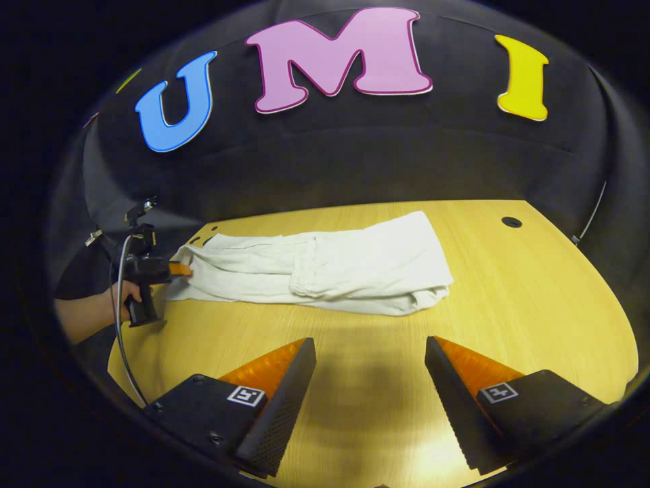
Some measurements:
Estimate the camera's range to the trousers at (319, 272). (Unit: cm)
36.2 cm

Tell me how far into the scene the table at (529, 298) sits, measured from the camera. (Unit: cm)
22.0 cm

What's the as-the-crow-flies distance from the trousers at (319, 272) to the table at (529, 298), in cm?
36.1 cm

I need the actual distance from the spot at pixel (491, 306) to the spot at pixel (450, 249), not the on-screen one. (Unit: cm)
16.2 cm

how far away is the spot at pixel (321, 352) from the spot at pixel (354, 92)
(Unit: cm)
50.9 cm

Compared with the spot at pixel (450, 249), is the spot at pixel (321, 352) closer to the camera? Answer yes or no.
yes

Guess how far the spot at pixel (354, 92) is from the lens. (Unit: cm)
32.5 cm

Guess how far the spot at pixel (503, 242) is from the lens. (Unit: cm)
33.9 cm

